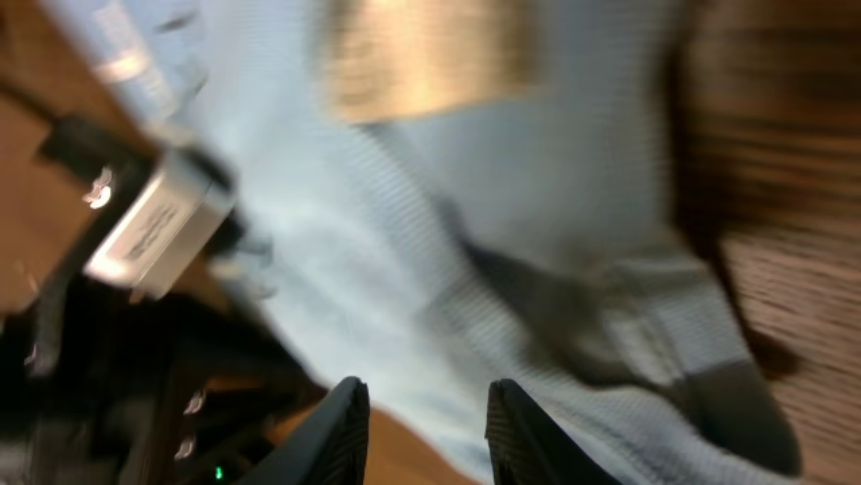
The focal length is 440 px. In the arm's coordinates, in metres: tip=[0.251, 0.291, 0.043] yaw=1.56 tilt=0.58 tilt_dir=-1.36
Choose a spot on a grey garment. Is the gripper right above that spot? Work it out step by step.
Grey garment: pixel (479, 263)
Where the gripper would land: (514, 288)
Gap right in the image ≈ -0.011 m
Gap up in the image ≈ 0.005 m
Image right, in the arm's axes = (cos(yaw), sin(yaw)) = (cos(1.56), sin(1.56)) = (0.011, 1.000)
Image up, in the arm's axes = (-sin(yaw), cos(yaw)) = (-1.000, 0.011)
Move = gap right × image right + gap up × image up = -0.011 × (0.011, 1.000) + 0.005 × (-1.000, 0.011) = (-0.005, -0.011) m
Target = tip + move = (0.251, 0.291) + (-0.005, -0.011) = (0.246, 0.280) m
Distance to move = √((-0.005)² + (-0.011)²) = 0.012 m
Lined up (within 0.02 m)? 0.012 < 0.02, so yes
